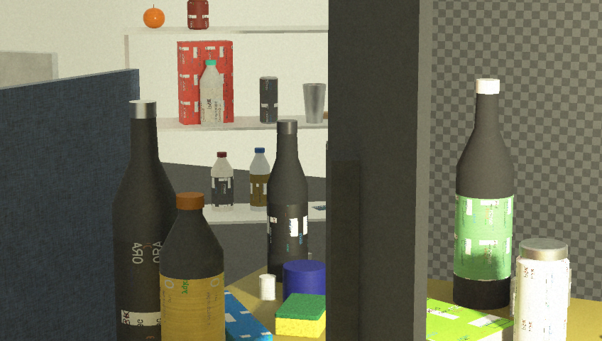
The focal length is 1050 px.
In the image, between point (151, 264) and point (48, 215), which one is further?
point (48, 215)

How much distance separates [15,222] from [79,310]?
0.701ft

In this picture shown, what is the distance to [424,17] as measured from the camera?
0.622 meters

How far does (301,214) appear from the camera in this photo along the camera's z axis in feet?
4.931

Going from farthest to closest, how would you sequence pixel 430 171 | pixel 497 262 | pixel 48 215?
pixel 430 171, pixel 48 215, pixel 497 262

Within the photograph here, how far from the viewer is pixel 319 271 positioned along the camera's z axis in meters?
1.400

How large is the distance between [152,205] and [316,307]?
27.7 cm

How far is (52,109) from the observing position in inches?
60.30

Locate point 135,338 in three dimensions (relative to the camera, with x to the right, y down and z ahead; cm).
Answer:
(-18.5, 18.7, 117.6)

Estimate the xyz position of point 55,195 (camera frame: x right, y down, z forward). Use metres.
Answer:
(-0.362, 0.036, 1.553)

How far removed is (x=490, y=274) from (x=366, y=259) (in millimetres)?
529

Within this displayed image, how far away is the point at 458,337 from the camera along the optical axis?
4.026 feet

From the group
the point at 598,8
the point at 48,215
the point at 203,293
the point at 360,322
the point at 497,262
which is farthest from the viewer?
the point at 598,8

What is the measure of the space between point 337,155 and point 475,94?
922 millimetres

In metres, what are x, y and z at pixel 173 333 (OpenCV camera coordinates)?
(-0.136, 0.174, 1.124)

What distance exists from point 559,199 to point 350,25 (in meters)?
0.900

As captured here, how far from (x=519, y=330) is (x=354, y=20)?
462 millimetres

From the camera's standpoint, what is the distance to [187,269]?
110.5 cm

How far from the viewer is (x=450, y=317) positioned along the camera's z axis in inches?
51.05

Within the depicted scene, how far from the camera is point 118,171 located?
1.689 m

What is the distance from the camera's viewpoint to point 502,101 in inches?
70.85

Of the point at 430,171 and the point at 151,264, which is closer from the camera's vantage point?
the point at 151,264
